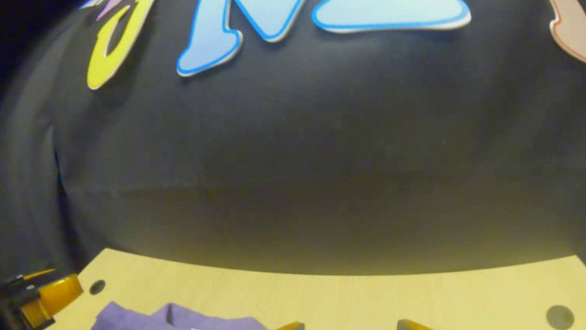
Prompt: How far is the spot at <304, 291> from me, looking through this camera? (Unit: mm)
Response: 309 mm.

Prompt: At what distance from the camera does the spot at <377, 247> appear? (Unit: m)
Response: 0.288 m.

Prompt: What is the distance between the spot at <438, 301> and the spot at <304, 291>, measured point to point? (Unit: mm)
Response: 188 mm.

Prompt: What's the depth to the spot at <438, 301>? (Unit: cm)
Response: 22.7 cm.

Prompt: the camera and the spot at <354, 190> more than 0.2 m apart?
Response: Yes.

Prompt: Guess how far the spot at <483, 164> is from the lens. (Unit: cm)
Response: 21.0 cm.

